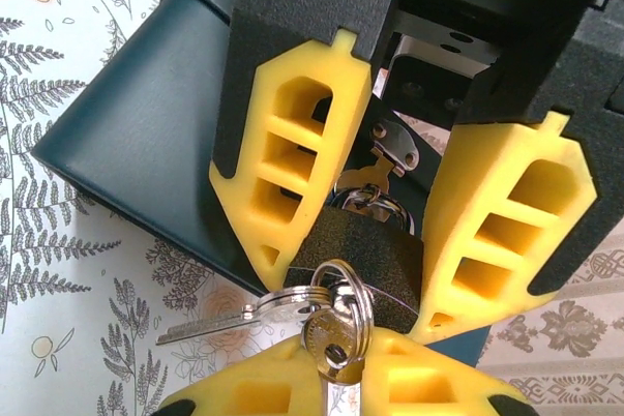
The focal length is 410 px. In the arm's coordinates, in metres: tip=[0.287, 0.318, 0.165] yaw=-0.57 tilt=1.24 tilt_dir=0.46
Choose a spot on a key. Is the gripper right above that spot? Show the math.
Key: at (333, 347)
Going straight down, the gripper lands at: (36, 386)
Gap right in the picture ≈ -0.013 m (as if seen from straight overhead; perspective puts the point's pixel right of the landing spot)
Gap up in the picture ≈ -0.001 m
Picture right, in the arm's axes = (cos(yaw), sin(yaw)) = (cos(-0.57), sin(-0.57)) = (0.842, -0.540)
Picture up, in the arm's axes = (-sin(yaw), cos(yaw)) = (0.540, 0.842)
Move = gap right * picture right + gap up * picture up = -0.013 * (0.842, -0.540) + (-0.001) * (0.540, 0.842) = (-0.011, 0.006) m
New position = tip + move = (0.287, 0.318) + (-0.011, 0.006) = (0.276, 0.324) m
Distance to move = sqrt((-0.011)^2 + 0.006^2) = 0.013 m
Lined up (within 0.02 m)? 0.013 < 0.02, so yes
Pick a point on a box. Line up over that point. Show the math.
Box: at (146, 147)
Going straight down, the gripper lands at: (36, 386)
Gap right in the picture ≈ -0.040 m (as if seen from straight overhead; perspective puts the point's pixel right of the landing spot)
Gap up in the picture ≈ 0.048 m
Picture right, in the arm's axes = (cos(yaw), sin(yaw)) = (cos(-0.57), sin(-0.57)) = (0.842, -0.540)
Picture up, in the arm's axes = (-sin(yaw), cos(yaw)) = (0.540, 0.842)
Move = gap right * picture right + gap up * picture up = -0.040 * (0.842, -0.540) + 0.048 * (0.540, 0.842) = (-0.008, 0.062) m
New position = tip + move = (0.287, 0.318) + (-0.008, 0.062) = (0.279, 0.380) m
Distance to move = sqrt((-0.008)^2 + 0.062^2) = 0.063 m
Already lined up (within 0.02 m)? 0.063 >= 0.02, so no
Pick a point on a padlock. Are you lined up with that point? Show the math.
Padlock: at (357, 251)
Going straight down, the gripper lands at: (36, 386)
Gap right in the picture ≈ -0.007 m (as if seen from straight overhead; perspective puts the point's pixel right of the landing spot)
Gap up in the picture ≈ 0.020 m
Picture right, in the arm's axes = (cos(yaw), sin(yaw)) = (cos(-0.57), sin(-0.57)) = (0.842, -0.540)
Picture up, in the arm's axes = (-sin(yaw), cos(yaw)) = (0.540, 0.842)
Move = gap right * picture right + gap up * picture up = -0.007 * (0.842, -0.540) + 0.020 * (0.540, 0.842) = (0.005, 0.021) m
New position = tip + move = (0.287, 0.318) + (0.005, 0.021) = (0.292, 0.339) m
Distance to move = sqrt(0.005^2 + 0.021^2) = 0.022 m
Lined up (within 0.02 m)? 0.022 >= 0.02, so no
